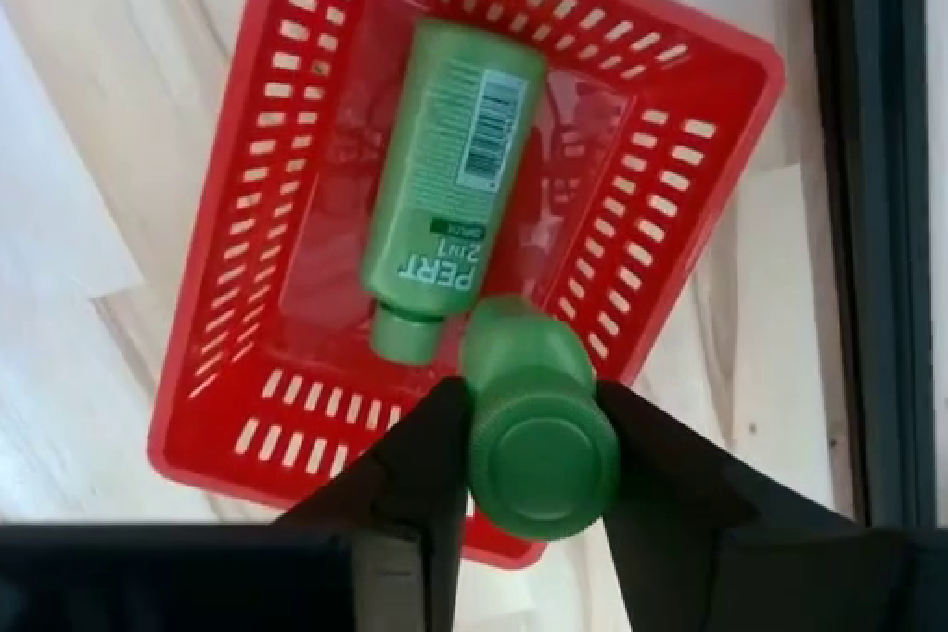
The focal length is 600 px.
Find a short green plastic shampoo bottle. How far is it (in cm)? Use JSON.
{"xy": [475, 75], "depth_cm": 15.7}
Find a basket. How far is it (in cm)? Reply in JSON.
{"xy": [281, 399], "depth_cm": 19.3}
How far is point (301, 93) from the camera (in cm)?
15.7
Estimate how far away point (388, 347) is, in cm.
18.3
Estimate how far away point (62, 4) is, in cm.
17.1
